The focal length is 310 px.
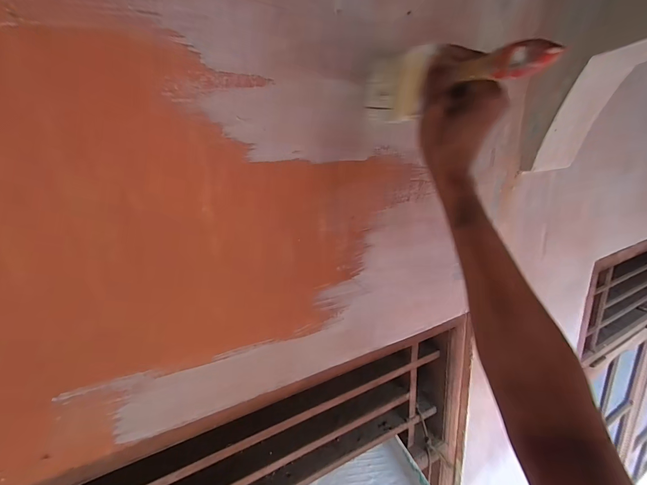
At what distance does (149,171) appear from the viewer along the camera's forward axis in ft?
0.945

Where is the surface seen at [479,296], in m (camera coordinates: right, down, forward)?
(0.138, 0.048, 0.274)

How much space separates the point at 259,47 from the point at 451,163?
0.217 metres

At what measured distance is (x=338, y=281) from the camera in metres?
0.422

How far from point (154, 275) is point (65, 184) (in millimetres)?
107

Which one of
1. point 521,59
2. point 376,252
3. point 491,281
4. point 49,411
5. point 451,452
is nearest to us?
point 521,59

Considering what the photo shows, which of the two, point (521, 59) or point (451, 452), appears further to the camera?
point (451, 452)

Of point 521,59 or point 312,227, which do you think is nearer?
point 521,59

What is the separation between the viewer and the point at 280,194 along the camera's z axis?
1.149ft

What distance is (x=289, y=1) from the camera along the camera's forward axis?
30.3 centimetres

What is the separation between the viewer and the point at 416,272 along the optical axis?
0.476 meters

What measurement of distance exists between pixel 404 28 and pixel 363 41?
0.204 ft

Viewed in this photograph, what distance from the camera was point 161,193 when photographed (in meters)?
0.295

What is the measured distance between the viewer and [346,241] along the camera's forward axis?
1.347 ft

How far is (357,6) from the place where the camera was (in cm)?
34.1

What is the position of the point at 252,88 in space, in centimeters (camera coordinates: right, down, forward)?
(-7.2, -15.5, 31.1)

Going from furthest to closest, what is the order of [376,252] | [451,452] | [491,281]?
[451,452], [376,252], [491,281]

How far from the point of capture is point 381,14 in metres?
0.358

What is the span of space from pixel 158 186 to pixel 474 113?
292mm

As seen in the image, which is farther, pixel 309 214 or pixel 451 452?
pixel 451 452

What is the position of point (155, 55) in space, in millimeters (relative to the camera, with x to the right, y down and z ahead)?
(-146, -163, 269)

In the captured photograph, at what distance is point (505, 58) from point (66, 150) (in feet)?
1.186

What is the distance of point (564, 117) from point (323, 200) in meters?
0.414
